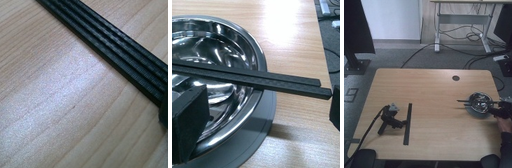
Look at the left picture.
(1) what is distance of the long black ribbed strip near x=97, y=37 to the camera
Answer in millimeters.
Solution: Approx. 113mm
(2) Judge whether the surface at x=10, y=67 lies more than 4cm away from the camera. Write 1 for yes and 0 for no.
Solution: 1
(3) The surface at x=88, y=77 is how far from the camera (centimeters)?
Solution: Approx. 10.5cm
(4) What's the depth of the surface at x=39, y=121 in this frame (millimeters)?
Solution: Approx. 91mm
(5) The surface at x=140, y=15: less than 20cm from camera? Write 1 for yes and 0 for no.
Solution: 1
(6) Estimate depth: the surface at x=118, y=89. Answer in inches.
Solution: Approx. 4.1in
